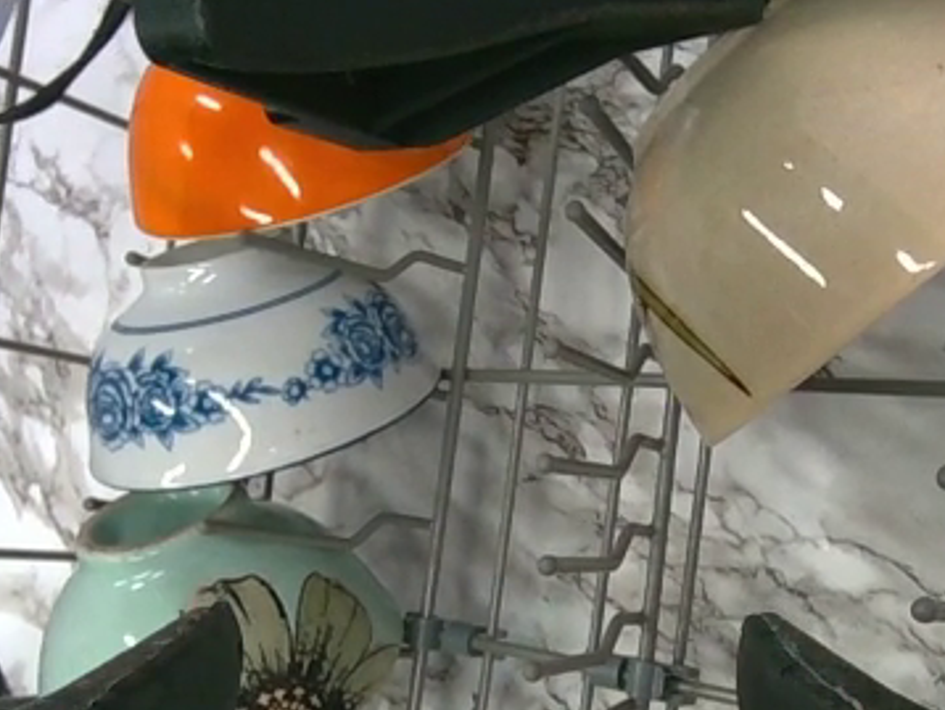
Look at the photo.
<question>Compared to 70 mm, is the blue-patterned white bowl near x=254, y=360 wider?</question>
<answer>yes</answer>
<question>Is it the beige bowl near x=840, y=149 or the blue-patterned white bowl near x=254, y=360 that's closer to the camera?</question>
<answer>the beige bowl</answer>
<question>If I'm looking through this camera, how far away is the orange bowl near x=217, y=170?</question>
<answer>about 302 mm</answer>
